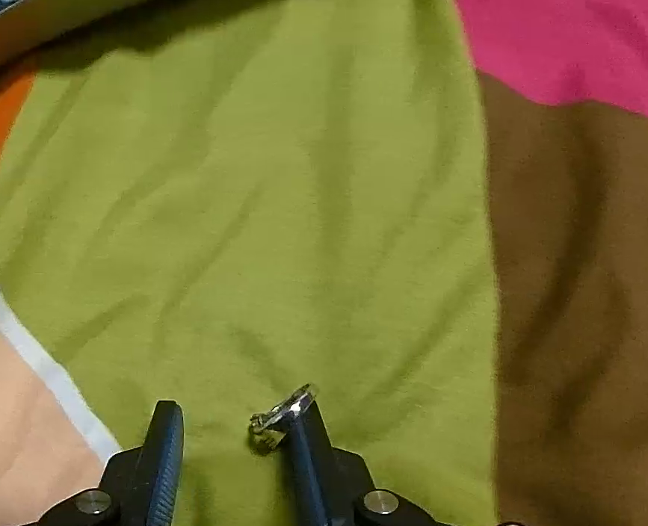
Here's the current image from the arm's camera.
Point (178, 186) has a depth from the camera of 15.9 cm.
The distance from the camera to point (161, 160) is 16.5 cm.
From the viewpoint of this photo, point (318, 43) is 17.9 cm away.
